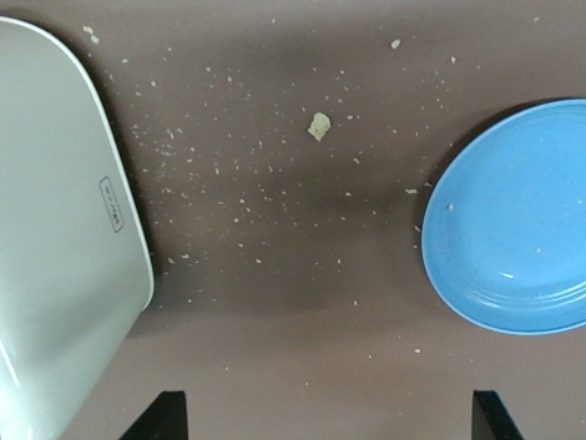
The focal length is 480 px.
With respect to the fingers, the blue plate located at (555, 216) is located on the right.
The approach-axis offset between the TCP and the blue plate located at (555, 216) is 217 millimeters.
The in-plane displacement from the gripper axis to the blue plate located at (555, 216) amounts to 161 millimeters right and 45 millimeters up.
